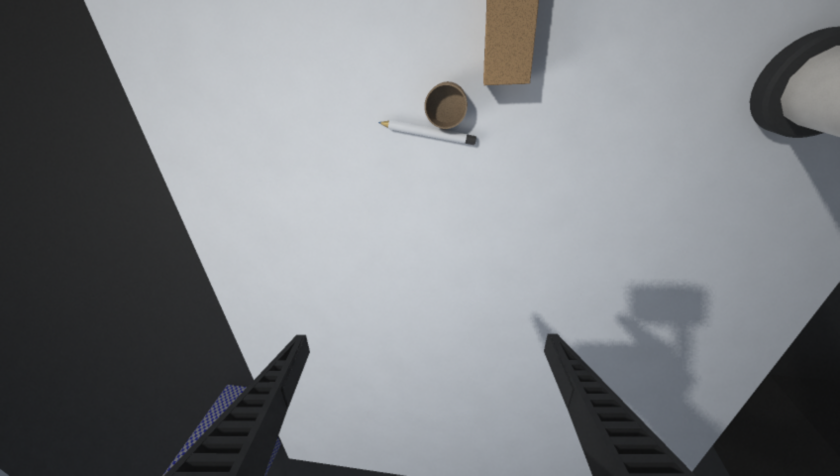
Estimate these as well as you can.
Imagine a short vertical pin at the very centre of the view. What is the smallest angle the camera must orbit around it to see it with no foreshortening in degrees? 58°
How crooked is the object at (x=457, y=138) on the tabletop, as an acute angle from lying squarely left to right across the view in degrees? 8°
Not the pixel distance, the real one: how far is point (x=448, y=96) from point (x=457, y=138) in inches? 1.7 inches
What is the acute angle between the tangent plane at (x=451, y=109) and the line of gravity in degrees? 90°
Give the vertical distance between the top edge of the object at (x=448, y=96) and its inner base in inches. 0.7 inches
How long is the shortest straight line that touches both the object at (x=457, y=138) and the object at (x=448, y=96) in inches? 0.2 inches
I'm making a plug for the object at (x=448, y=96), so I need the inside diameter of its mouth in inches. 1.6 inches
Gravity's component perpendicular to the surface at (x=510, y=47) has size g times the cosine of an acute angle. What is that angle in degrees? 0°
